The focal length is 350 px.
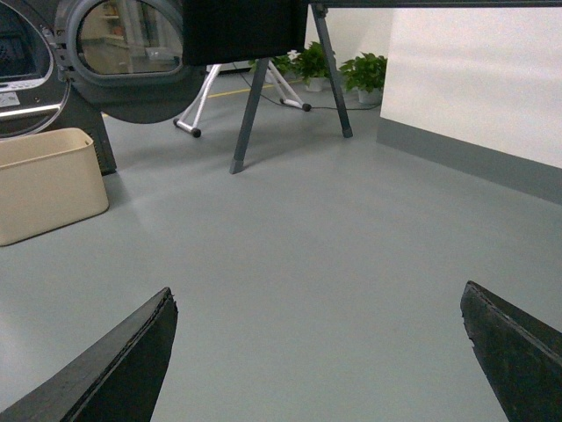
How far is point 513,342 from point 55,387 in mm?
96

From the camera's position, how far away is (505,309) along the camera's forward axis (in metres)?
0.08

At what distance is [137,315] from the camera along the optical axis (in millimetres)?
83

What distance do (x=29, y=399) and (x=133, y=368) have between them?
0.062 ft

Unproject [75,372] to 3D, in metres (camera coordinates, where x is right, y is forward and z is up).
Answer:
(-0.040, 0.068, -0.031)

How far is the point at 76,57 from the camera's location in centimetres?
110.3

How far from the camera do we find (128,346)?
75 millimetres

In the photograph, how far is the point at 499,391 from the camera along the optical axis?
0.08 m

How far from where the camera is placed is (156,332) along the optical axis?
8.5cm

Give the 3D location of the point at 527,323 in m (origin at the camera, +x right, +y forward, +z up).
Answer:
(0.057, 0.080, -0.025)

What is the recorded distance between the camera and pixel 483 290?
93 millimetres

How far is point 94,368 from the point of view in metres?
0.07

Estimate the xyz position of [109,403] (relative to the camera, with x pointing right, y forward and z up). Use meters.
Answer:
(-0.034, 0.068, -0.037)

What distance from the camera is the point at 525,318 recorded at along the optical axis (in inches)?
3.22
